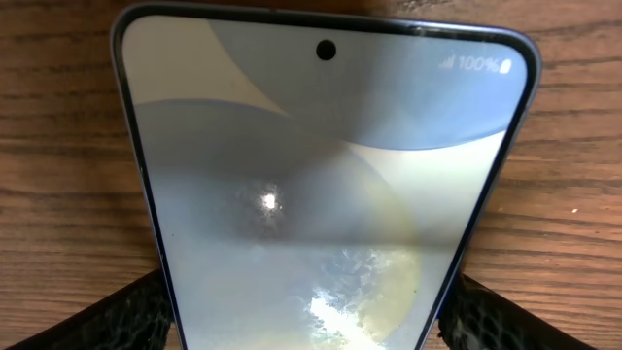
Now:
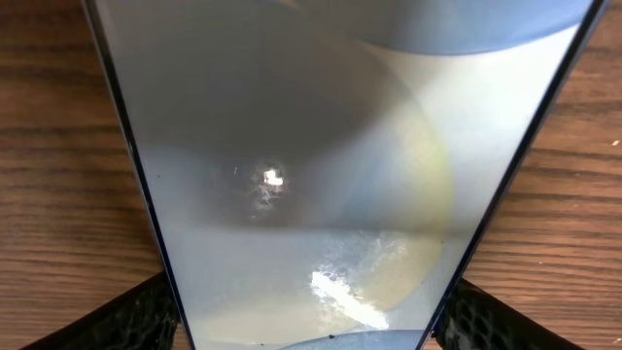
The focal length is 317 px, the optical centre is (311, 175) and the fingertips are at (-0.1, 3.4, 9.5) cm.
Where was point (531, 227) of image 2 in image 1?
[510, 277]
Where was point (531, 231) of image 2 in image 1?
[510, 281]
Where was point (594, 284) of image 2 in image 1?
[570, 327]
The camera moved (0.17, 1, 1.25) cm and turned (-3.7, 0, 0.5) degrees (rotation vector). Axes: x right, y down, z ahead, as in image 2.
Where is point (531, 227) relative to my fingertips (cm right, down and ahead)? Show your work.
In image 1: (510, 277)
Lens distortion: small
With the camera's turn undone = (510, 277) rotated by (3.7, 0, -0.5) degrees = (507, 253)
Shift in y = 253 - 227 = 26 px
Pixels from centre = 253 - 175 = 78 px
Depth = (focal length * move down - pixels from centre * move ahead) / shift = (317 * 1 - 78 * 1.25) / 26 = (317 - 97.5) / 26 = 219.5 / 26 = 8.4 cm
Right of the camera = (x - centre x) * depth / focal length = (531 - 311) * 8.4 / 317 = 5.8 cm
Down from the camera = (y - centre y) * depth / focal length = (227 - 175) * 8.4 / 317 = 1.4 cm
From the fingertips = (right, down, depth) - fingertips = (5.8, 1.4, 8.4) - (-0.1, 3.4, 9.5) = (5.9, -2.0, -1.1) cm
Between the fingers? no
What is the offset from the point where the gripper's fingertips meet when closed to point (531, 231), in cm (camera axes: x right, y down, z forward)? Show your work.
In image 1: (510, 281)
Lens distortion: small
With the camera's turn undone = (510, 281) rotated by (3.7, 0, -0.5) degrees = (507, 257)
Shift in y = 257 - 231 = 26 px
Pixels from centre = 257 - 175 = 82 px
Depth = (focal length * move down - pixels from centre * move ahead) / shift = (317 * 1 - 82 * 1.25) / 26 = (317 - 102.5) / 26 = 214.5 / 26 = 8.2 cm
Right of the camera = (x - centre x) * depth / focal length = (531 - 311) * 8.2 / 317 = 5.7 cm
Down from the camera = (y - centre y) * depth / focal length = (231 - 175) * 8.2 / 317 = 1.4 cm
From the fingertips = (right, down, depth) - fingertips = (5.7, 1.4, 8.2) - (-0.1, 3.4, 9.5) = (5.8, -2.0, -1.3) cm
Between the fingers? no
